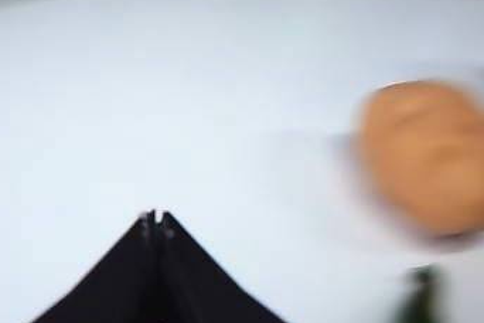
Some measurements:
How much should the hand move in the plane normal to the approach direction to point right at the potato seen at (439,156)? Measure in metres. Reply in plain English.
The sideways and vertical offset from the gripper's axis to the potato seen at (439,156) is 0.122 m right and 0.047 m down.
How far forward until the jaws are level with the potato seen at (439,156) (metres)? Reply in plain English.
Projected onto the approach axis, the distance from the fingertips to the potato seen at (439,156) comes to 0.137 m.
